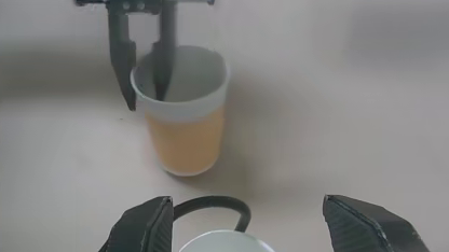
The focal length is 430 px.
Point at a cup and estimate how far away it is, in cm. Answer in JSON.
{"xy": [186, 121], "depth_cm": 29.9}
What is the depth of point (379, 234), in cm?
7.5
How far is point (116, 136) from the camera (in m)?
0.37
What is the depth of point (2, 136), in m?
0.36
